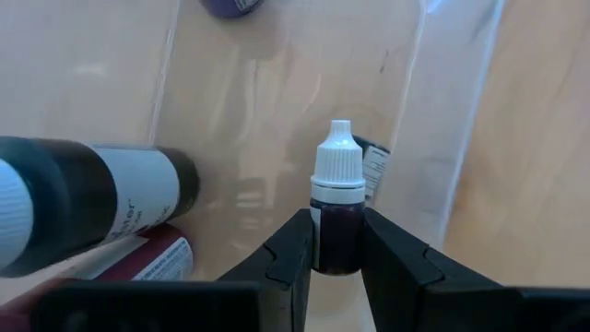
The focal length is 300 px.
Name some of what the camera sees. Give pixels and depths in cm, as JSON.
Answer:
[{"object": "white cap", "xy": [340, 197], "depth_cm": 9.4}]

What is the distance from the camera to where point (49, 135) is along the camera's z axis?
15.4 centimetres

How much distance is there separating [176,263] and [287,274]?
92mm

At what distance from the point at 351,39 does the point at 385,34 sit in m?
0.02

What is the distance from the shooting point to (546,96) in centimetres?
14.1

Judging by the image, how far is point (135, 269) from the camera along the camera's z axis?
0.10 metres

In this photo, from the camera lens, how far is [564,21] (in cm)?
13.8

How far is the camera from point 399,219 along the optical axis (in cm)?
14.7

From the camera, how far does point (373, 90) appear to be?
0.475ft

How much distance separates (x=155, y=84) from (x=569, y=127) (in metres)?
0.20

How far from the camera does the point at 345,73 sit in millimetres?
145

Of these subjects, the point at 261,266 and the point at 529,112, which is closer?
the point at 261,266

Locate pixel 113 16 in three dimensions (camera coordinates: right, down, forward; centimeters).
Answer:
(-9.3, -7.7, 14.9)

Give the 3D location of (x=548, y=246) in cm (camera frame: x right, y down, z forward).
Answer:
(12.3, 3.8, 14.4)

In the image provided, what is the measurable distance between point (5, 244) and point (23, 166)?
0.02 meters

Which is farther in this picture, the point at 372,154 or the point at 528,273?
the point at 528,273

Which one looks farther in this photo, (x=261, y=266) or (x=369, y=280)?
(x=369, y=280)

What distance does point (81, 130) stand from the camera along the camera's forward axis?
6.04 inches
